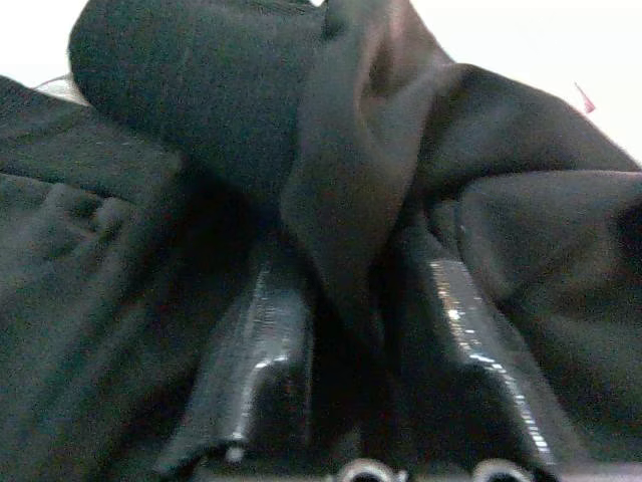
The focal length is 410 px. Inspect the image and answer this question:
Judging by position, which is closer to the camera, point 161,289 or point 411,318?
point 411,318

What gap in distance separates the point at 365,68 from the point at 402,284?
35mm

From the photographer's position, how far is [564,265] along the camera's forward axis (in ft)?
0.28

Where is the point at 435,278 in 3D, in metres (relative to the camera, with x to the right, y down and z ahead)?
(0.017, 0.006, 0.062)

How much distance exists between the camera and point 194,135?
7.2cm

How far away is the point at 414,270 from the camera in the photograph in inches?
2.52

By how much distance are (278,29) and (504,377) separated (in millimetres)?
68

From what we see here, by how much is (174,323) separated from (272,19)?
61mm

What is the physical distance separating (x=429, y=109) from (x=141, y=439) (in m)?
0.08

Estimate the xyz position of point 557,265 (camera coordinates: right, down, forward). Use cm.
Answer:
(4.9, 0.6, 8.6)

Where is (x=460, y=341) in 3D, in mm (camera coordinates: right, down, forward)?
(19, 15, 57)

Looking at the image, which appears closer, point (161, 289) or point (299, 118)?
point (299, 118)

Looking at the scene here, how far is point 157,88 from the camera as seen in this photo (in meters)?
0.07

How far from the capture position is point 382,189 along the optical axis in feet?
0.21

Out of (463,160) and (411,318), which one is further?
(463,160)

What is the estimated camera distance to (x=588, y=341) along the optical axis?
0.271 feet

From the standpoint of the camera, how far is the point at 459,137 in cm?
9.3

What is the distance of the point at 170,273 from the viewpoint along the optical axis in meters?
0.09

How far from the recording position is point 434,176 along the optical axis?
0.09 metres

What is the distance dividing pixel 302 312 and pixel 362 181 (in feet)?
0.07
